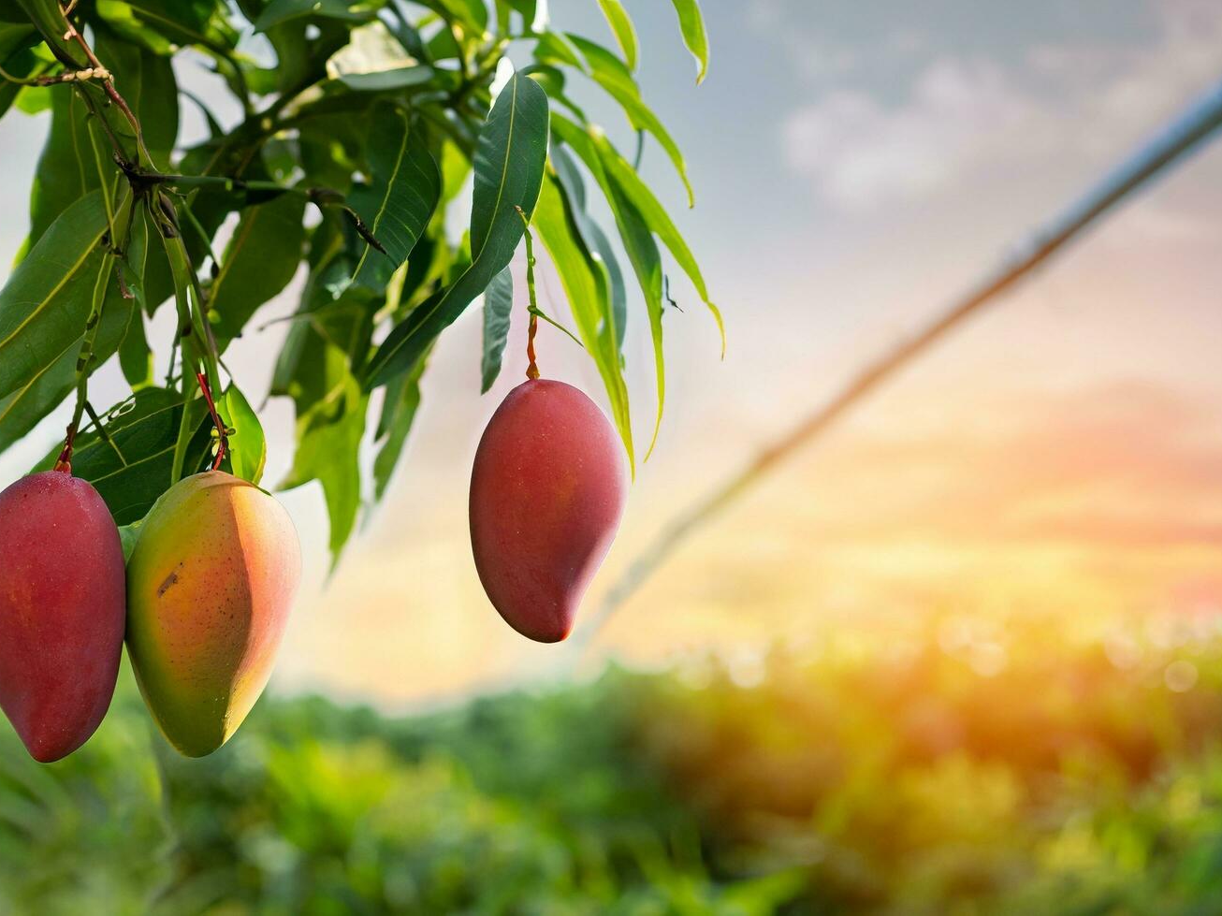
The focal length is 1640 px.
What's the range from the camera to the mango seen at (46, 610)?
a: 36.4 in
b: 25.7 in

b

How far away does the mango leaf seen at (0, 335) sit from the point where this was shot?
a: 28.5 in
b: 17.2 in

a

